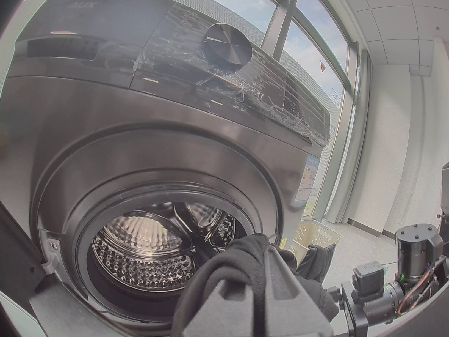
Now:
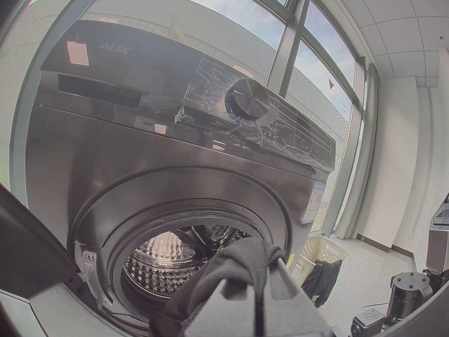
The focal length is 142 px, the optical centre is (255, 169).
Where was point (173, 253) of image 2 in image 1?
[159, 242]
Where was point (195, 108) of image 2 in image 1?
[158, 52]
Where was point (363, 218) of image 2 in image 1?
[354, 203]
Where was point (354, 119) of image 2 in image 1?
[346, 104]
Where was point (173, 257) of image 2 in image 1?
[159, 247]
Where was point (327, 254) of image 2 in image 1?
[319, 238]
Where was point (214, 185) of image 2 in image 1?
[184, 152]
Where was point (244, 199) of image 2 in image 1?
[224, 171]
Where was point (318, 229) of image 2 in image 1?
[309, 214]
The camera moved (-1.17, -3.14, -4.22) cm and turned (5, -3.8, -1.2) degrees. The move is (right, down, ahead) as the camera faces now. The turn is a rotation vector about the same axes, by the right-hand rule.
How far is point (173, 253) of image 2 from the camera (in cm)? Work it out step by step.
Match in image 1: (159, 242)
Lens distortion: too large to triangulate
Depth ~ 44.5 cm
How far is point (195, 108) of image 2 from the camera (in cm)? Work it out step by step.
Match in image 1: (158, 52)
Lens distortion: too large to triangulate
Depth ~ 14.9 cm
